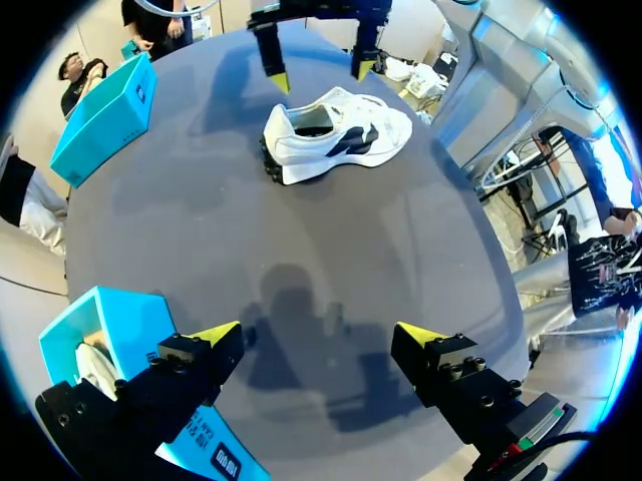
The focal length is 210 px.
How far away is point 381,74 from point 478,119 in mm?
1933

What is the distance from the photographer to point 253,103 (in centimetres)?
37.4

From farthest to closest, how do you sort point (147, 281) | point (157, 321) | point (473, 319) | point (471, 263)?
1. point (471, 263)
2. point (473, 319)
3. point (147, 281)
4. point (157, 321)

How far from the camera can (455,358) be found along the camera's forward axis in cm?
6.2

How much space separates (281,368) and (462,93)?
92.8cm

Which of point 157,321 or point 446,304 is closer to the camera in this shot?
point 157,321

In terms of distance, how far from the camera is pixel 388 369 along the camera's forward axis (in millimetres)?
269

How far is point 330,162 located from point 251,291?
0.227m

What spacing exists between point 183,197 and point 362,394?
426mm

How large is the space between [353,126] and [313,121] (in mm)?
73

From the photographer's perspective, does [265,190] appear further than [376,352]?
Yes

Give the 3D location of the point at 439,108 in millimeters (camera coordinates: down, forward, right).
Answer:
(-576, 649, 508)

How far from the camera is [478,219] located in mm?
363

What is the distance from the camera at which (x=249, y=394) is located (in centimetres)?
23.7

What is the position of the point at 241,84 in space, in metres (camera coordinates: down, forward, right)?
(-0.404, 0.393, -0.196)

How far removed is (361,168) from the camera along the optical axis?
0.352 metres

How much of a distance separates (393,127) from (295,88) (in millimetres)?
266

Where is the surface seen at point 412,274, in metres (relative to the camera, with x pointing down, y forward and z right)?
(0.046, 0.312, 0.148)

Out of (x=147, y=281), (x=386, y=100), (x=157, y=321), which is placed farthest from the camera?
(x=386, y=100)

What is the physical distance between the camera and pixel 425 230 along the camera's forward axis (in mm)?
336

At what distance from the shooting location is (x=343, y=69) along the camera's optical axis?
1.485ft

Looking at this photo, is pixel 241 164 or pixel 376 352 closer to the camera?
pixel 376 352

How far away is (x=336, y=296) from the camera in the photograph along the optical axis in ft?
0.953
